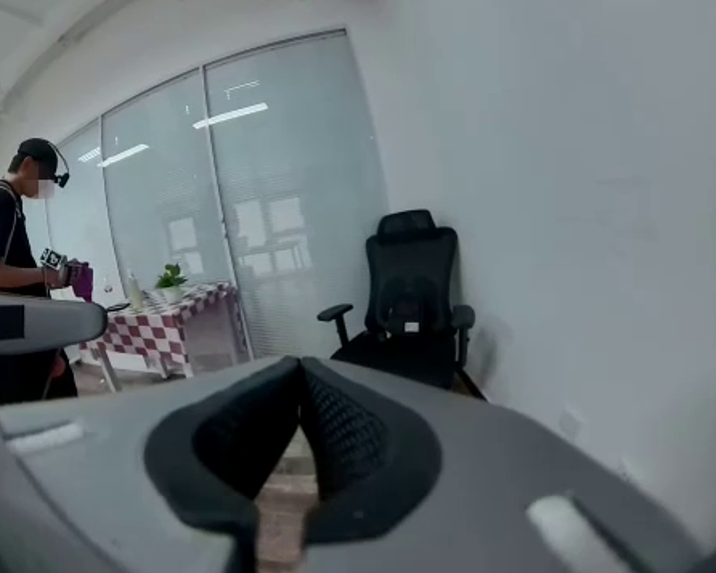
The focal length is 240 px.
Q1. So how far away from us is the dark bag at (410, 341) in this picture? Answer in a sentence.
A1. The range from the camera to the dark bag at (410, 341) is 1.28 m.

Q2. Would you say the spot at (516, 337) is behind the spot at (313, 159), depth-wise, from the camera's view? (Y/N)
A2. N.

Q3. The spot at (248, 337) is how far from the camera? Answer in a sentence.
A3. The spot at (248, 337) appears at a camera distance of 1.68 m.

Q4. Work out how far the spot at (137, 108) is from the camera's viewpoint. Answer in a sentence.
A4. The camera is separated from the spot at (137, 108) by 1.06 m.

